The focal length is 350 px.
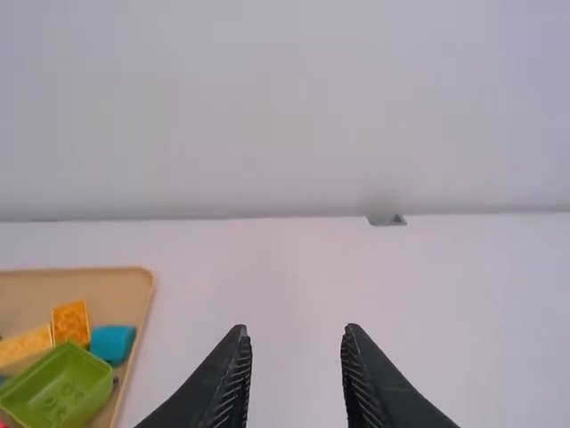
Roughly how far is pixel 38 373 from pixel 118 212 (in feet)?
1.070

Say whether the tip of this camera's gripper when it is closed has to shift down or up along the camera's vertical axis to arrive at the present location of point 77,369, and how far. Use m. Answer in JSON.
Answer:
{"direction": "down", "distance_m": 0.103}

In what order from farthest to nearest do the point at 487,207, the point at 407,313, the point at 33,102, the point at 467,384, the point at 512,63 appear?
the point at 487,207, the point at 512,63, the point at 33,102, the point at 407,313, the point at 467,384

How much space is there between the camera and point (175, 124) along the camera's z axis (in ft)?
1.687

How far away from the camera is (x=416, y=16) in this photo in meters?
0.469

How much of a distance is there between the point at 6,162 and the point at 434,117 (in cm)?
65.9

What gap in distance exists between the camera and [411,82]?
520 mm

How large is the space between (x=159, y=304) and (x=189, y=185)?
0.717 ft

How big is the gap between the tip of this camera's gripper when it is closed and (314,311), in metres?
0.341

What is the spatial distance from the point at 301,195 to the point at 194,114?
0.218 metres

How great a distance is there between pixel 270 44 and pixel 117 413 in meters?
0.457

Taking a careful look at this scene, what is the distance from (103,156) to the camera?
0.526 metres

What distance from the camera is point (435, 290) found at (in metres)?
0.468

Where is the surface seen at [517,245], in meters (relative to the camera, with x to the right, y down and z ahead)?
(0.367, 0.046, 0.565)

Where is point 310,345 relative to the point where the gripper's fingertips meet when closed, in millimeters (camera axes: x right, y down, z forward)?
(19, 107, 290)

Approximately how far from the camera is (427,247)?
54.9cm

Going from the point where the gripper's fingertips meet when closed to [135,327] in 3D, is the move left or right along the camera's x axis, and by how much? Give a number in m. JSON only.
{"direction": "left", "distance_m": 0.175}

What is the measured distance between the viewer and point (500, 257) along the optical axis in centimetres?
53.6

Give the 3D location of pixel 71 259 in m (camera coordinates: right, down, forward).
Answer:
(-0.305, 0.057, 0.476)

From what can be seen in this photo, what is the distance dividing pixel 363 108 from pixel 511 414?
423 mm

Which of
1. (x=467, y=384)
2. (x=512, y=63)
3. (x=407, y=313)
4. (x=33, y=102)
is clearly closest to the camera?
(x=467, y=384)

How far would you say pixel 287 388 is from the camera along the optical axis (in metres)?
0.342

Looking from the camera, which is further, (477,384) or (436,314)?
(436,314)

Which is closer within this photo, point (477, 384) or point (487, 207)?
point (477, 384)

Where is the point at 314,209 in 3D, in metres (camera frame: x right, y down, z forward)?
(0.039, -0.013, 0.624)

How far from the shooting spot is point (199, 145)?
0.537m

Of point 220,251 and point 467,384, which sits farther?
point 220,251
